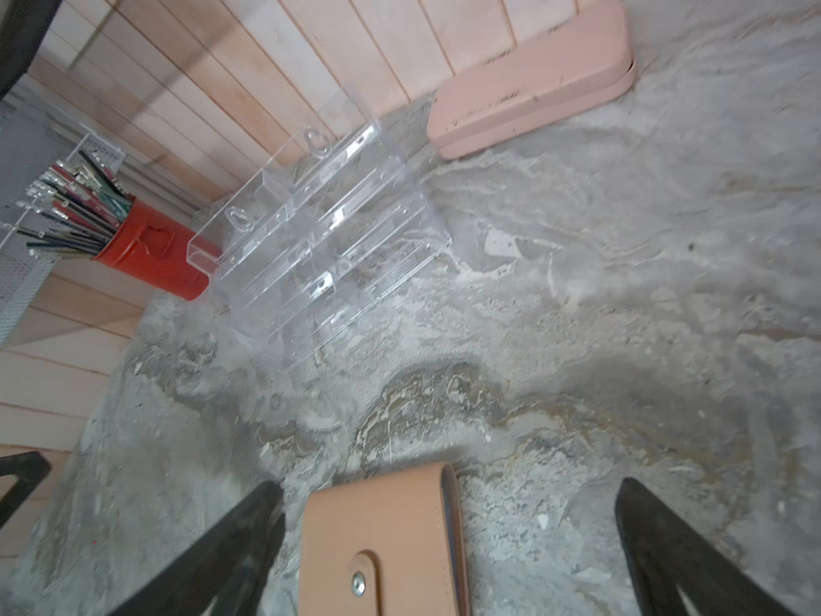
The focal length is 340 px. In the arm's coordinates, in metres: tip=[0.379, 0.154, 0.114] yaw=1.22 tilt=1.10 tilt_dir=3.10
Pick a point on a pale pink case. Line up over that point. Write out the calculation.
Pale pink case: at (571, 69)
Spot straight below the gripper: (559, 514)
Gap right in the image ≈ 0.062 m
Gap up in the image ≈ 0.262 m
Image right, in the arm's axes = (cos(yaw), sin(yaw)) = (cos(1.22), sin(1.22)) = (0.344, 0.939)
Image up, in the arm's axes = (-sin(yaw), cos(yaw)) = (-0.939, 0.344)
Move = gap right × image right + gap up × image up = 0.062 × (0.344, 0.939) + 0.262 × (-0.939, 0.344) = (-0.225, 0.148) m
Goal = tip + move = (0.379, 0.154) + (-0.225, 0.148) = (0.154, 0.302) m
Distance to move = √((-0.225)² + 0.148²) = 0.269 m
Lined up before moving (within 0.02 m)? 0.269 ≥ 0.02, so no
